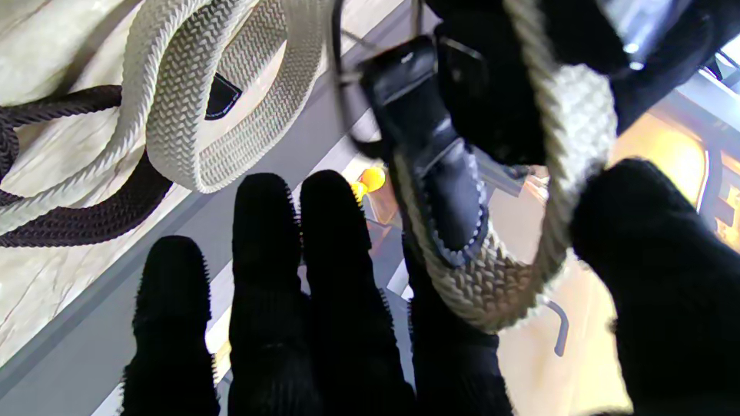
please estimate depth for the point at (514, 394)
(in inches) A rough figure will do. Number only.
18
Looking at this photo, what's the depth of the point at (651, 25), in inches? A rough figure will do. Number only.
3
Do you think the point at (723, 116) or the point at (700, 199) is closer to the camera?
point at (700, 199)
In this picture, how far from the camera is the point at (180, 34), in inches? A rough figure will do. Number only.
9
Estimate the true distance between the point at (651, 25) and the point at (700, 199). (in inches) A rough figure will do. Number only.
34
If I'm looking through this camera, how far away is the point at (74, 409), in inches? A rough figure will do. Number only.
13
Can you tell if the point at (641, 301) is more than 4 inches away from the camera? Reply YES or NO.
NO
